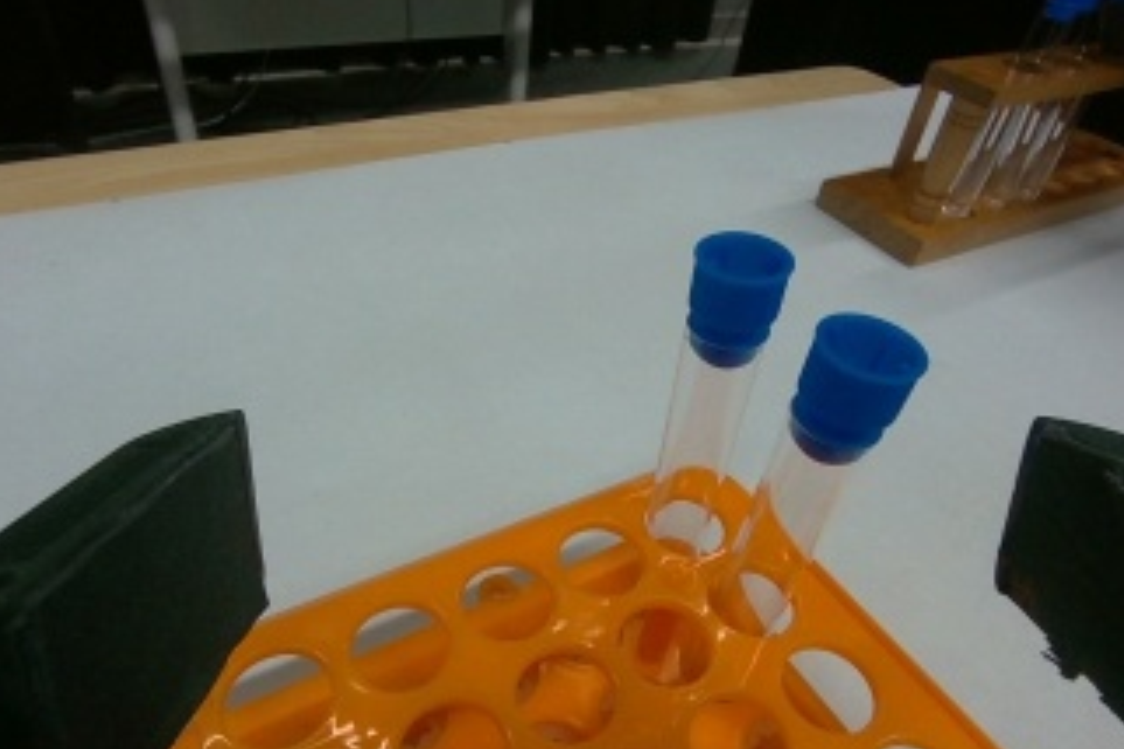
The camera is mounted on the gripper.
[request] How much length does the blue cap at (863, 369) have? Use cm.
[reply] Looks like 2.3 centimeters.
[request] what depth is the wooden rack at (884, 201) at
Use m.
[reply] Around 0.387 meters.
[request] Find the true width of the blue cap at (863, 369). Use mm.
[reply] My estimate is 14 millimeters.
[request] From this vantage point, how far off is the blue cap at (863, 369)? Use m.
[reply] Approximately 0.108 meters.
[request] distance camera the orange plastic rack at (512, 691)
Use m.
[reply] 0.136 meters or so.
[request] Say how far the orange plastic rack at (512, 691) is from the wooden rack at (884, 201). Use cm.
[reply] About 34.5 centimeters apart.
